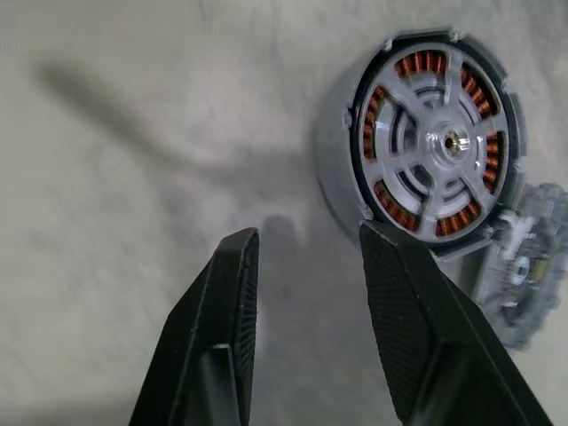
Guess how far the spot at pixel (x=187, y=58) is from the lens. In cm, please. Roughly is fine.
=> 13 cm
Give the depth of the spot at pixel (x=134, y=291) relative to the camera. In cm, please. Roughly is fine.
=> 12 cm
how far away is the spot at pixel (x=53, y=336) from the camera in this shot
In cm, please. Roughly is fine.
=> 11 cm
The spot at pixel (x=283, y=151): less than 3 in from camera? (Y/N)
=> N
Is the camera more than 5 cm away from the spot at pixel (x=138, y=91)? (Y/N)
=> Y
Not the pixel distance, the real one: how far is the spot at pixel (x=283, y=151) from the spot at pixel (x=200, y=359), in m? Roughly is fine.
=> 0.10 m
